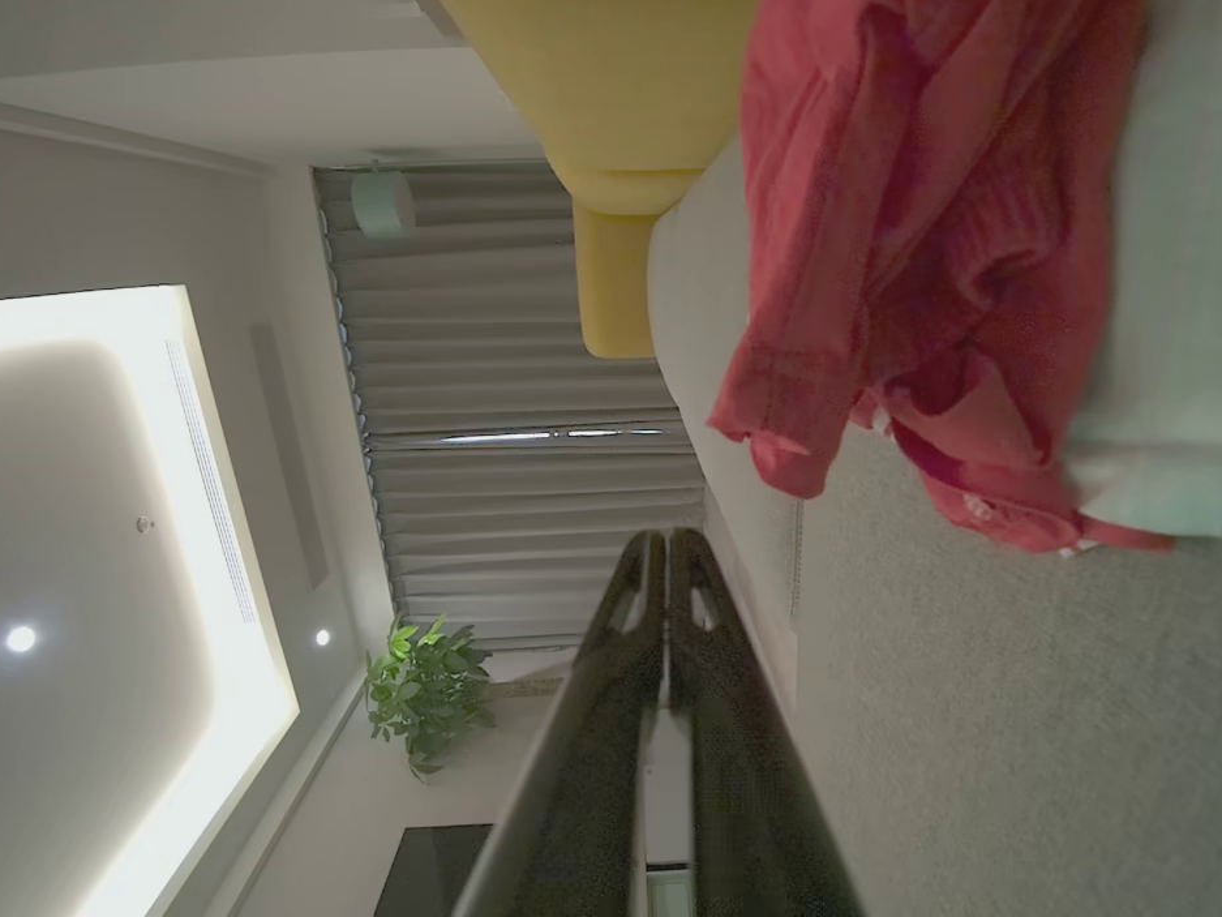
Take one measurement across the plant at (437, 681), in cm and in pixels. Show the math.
Actual size ≈ 71.2 cm
Edges: (372, 734), (478, 649)
Apparent size = √((478 − 372)² + (734 − 649)²) = 136 px
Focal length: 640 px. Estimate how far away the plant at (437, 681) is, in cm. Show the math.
Depth = focal length × actual size / apparent size = 640 × 71.2 / 136 = 335.1 cm
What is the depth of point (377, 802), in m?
3.108
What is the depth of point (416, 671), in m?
3.442
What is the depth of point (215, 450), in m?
2.826
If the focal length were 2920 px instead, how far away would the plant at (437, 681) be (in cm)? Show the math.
Depth = focal length × actual size / apparent size = 2920 × 71.2 / 136 = 1528.7 cm
